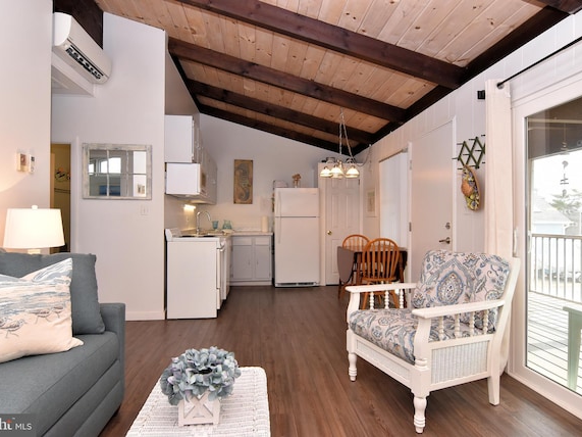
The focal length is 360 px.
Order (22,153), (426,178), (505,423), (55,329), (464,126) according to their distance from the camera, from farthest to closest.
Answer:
(426,178) > (464,126) > (22,153) > (505,423) > (55,329)

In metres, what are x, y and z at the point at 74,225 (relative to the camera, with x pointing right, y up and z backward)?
(-2.25, -0.07, -3.73)

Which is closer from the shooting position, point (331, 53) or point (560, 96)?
point (560, 96)

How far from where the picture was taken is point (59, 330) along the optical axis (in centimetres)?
154

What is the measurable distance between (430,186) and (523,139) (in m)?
1.22

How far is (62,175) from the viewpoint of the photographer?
16.2ft

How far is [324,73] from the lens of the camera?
3755 millimetres

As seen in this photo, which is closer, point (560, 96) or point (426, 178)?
point (560, 96)

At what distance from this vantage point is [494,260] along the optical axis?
2.10 m

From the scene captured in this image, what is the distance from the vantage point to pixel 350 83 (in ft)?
12.6

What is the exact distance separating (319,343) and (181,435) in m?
2.03

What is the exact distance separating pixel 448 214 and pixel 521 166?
34.3 inches

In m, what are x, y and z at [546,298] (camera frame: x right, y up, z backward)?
(1.61, -0.50, -2.25)

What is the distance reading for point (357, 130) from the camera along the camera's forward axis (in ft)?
17.5

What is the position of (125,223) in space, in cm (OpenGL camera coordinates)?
(-174, -5, -378)

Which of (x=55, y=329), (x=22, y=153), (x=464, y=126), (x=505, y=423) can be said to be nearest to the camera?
(x=55, y=329)

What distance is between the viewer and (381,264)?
4159 mm

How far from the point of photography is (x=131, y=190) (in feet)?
12.4

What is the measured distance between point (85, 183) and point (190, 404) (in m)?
3.25

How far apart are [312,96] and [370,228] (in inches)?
91.0

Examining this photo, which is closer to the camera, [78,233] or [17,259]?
[17,259]

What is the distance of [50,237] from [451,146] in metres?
3.18

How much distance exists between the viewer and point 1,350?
1374 millimetres
